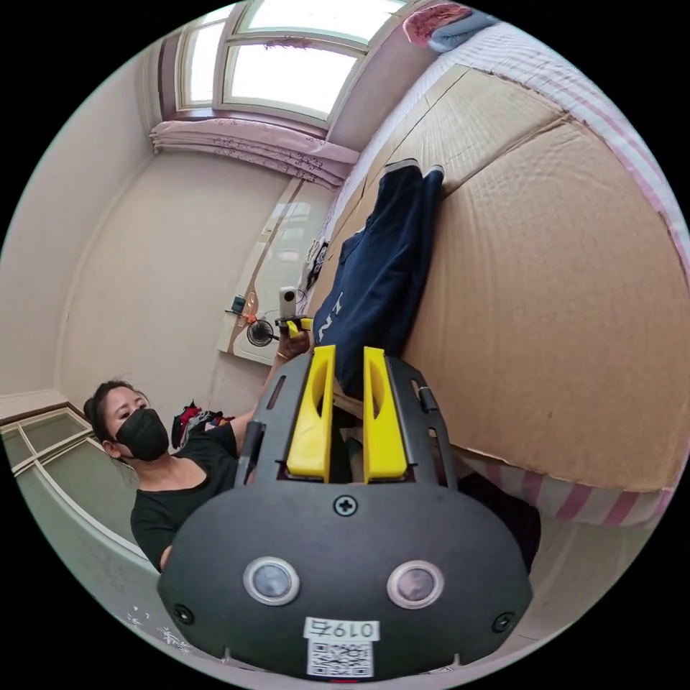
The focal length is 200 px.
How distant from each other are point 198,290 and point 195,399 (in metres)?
3.079

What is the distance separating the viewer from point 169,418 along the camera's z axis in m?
4.405

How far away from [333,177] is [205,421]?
8.465 meters

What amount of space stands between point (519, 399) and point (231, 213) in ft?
24.480

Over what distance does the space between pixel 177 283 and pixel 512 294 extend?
683.0 cm

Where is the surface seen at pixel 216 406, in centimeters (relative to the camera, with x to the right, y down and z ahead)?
(-368.7, 138.7, 496.4)

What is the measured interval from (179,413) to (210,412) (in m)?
1.161

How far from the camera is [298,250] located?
5.311 m

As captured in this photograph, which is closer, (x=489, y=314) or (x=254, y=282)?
(x=489, y=314)

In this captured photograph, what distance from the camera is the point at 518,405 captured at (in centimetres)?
27.8

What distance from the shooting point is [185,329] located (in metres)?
4.549

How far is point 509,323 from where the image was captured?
0.325 metres

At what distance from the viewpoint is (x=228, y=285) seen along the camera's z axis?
4.923m

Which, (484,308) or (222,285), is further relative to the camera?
(222,285)

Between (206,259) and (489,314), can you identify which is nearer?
(489,314)

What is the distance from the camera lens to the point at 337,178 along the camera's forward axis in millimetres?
5354

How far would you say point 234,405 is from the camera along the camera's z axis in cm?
516.1

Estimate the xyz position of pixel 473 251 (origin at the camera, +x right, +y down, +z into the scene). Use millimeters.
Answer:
(343, -286, 432)

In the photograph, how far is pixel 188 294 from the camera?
4.512 metres

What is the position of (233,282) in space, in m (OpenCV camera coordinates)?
(-3.189, -2.144, 4.961)

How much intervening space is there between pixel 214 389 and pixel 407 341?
5875 mm
